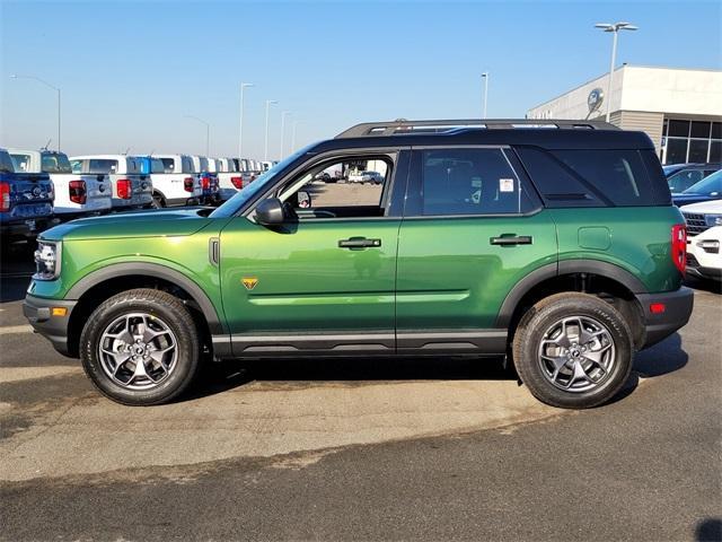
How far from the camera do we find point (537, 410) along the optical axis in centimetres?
470

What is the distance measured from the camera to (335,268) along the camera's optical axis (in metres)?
4.54

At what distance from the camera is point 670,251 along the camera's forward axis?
466cm

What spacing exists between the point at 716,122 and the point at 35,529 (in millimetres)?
41659

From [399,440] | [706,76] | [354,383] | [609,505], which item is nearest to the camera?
[609,505]

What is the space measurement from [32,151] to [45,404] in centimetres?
1073

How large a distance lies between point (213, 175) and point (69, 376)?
18.7 metres

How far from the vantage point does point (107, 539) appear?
3029 mm

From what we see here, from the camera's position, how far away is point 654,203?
15.4 feet

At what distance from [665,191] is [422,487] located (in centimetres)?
281

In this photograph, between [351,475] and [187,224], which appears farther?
[187,224]

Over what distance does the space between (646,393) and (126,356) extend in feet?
12.8

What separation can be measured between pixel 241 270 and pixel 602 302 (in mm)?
2554

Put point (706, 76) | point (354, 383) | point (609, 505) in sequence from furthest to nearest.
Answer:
point (706, 76)
point (354, 383)
point (609, 505)

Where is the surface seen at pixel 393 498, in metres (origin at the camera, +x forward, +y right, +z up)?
(3.41, 0.17, -1.18)

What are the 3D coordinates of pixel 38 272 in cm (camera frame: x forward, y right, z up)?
(487, -238, -1)

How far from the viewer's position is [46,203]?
448 inches

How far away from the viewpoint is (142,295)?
15.2 ft

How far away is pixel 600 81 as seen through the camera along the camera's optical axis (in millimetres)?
38281

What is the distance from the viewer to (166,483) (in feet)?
11.7

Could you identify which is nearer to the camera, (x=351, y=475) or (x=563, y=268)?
(x=351, y=475)

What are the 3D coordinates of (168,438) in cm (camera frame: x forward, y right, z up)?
(419, -122, -106)

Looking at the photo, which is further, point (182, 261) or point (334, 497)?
point (182, 261)
